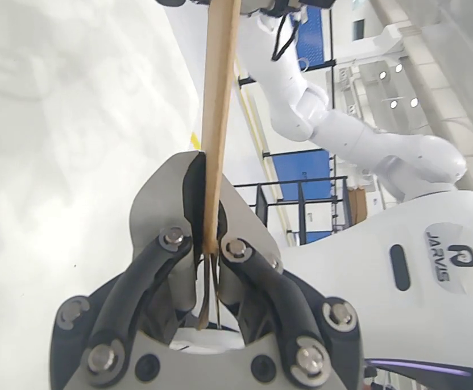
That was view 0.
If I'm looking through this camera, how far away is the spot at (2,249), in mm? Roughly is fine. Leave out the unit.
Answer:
235
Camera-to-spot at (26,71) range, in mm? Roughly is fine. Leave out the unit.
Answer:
258
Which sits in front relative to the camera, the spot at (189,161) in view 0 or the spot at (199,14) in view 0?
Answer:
spot at (189,161) in view 0
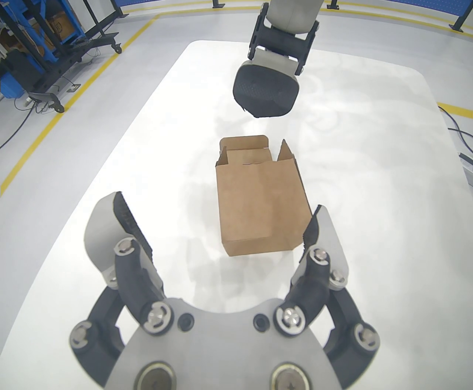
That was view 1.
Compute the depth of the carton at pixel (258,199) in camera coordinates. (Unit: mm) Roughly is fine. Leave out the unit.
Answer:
164
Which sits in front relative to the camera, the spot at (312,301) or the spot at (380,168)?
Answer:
spot at (312,301)
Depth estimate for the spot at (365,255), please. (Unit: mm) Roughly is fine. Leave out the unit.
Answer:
209
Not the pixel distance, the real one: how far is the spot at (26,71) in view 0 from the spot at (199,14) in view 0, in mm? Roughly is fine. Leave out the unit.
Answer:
2682
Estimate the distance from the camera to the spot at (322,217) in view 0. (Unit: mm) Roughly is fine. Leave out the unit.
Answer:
4276
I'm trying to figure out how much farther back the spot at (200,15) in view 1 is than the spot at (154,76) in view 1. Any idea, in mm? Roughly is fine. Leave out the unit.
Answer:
559
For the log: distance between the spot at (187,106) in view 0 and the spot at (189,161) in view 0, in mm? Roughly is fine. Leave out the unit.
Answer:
609
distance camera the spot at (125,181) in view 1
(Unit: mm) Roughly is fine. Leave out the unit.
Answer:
280
